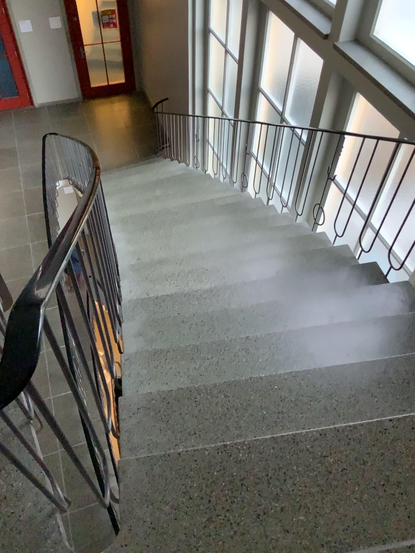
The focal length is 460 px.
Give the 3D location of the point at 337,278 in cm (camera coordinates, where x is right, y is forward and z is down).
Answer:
(80, 281, 5)

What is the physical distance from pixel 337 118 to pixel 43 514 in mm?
3446

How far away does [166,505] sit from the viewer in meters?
1.34

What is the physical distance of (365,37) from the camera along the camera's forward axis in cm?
323

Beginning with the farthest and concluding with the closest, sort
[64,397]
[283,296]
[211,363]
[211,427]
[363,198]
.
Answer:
1. [363,198]
2. [283,296]
3. [211,363]
4. [211,427]
5. [64,397]

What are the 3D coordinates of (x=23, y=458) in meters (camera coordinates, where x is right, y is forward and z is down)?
(-0.43, 1.08, 0.44)

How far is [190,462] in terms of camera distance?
55.7 inches

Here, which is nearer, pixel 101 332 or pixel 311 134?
pixel 101 332

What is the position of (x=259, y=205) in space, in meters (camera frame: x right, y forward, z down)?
(0.54, 4.68, -0.67)

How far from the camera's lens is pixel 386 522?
133 centimetres

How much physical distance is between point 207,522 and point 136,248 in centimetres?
270

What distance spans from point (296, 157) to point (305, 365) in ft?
9.06

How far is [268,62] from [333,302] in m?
3.09

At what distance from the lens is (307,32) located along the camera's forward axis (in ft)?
12.0

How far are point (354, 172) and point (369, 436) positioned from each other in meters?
2.77

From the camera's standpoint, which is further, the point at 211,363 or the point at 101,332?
the point at 211,363

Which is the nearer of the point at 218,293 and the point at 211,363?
the point at 211,363

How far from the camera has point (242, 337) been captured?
2230 mm

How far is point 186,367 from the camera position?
2.01 meters

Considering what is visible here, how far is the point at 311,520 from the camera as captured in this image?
1325 millimetres

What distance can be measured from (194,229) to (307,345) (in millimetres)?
2211

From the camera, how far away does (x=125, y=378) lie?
6.57 feet

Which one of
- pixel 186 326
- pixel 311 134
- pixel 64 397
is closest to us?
pixel 64 397
